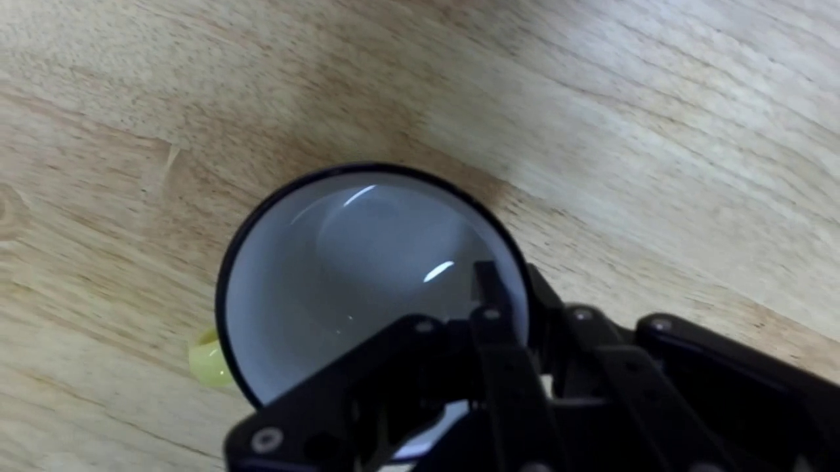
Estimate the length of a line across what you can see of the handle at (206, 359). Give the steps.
Physical span ≈ 2.7 cm
Opposite edges: (199, 338), (216, 387)
Span in pixels = √((216 - 199)² + (387 - 338)²) = 52 px
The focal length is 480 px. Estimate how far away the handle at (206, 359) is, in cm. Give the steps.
Distance from the camera = focal length · physical span / span in pixels = 480 · 2.7 / 52 = 24.9 cm
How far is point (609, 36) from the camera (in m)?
0.217
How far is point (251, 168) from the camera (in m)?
0.228
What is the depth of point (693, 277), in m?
0.241
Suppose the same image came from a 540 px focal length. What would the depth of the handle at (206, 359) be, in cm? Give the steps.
Distance from the camera = focal length · physical span / span in pixels = 540 · 2.7 / 52 = 28.0 cm
